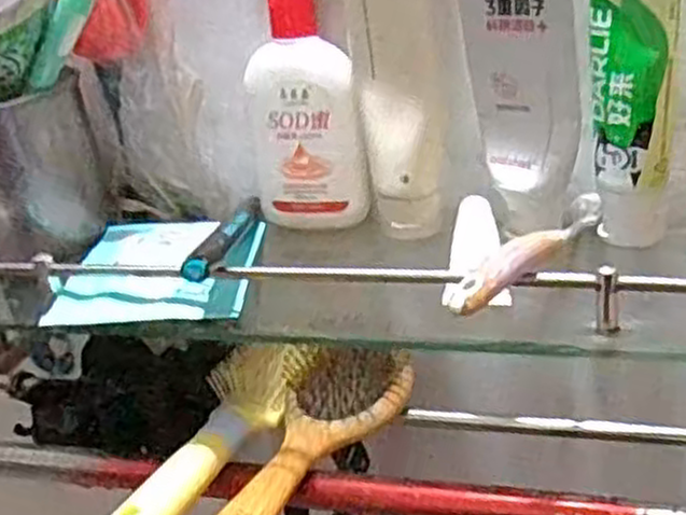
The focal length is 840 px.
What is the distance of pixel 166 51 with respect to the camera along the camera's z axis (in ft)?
1.510

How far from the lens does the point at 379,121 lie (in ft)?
1.366

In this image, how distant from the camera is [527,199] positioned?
397 mm

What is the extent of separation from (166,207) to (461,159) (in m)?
0.177

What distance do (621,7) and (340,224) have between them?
0.184m

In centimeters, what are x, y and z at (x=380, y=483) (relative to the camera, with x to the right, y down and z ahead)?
(2.0, 10.8, 39.7)

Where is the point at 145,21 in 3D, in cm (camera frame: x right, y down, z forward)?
(-9.8, -12.1, 45.3)

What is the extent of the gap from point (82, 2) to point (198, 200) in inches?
5.18

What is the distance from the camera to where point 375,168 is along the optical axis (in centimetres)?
42.4

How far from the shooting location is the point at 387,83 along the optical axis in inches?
16.07

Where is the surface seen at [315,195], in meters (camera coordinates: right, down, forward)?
(-0.012, -0.032, 0.445)

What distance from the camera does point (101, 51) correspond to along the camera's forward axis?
466 millimetres

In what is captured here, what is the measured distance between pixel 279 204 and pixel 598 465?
0.253 meters

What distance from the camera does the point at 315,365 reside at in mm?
442

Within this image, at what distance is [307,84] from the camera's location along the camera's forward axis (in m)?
0.425

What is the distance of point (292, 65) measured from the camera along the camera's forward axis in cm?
42.7
